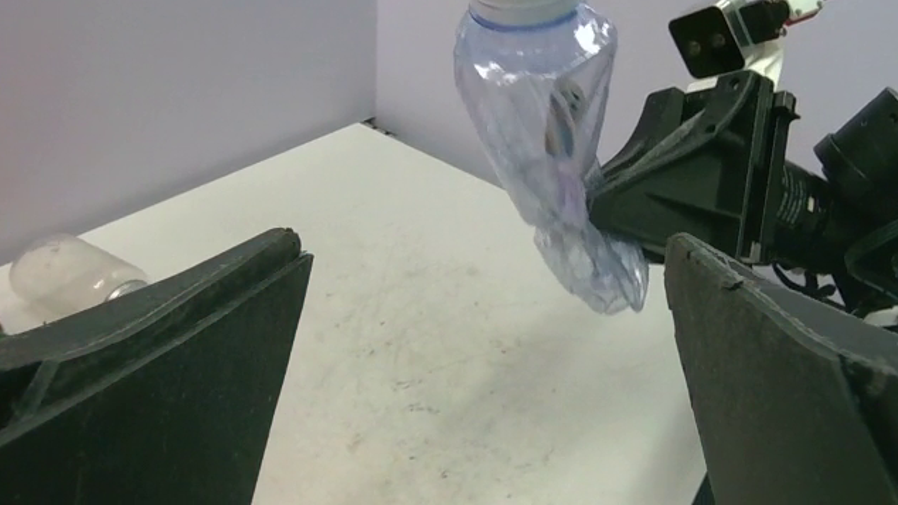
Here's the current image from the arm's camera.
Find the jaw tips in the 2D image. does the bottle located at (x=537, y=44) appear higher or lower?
higher

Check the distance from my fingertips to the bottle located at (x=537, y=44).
6 centimetres

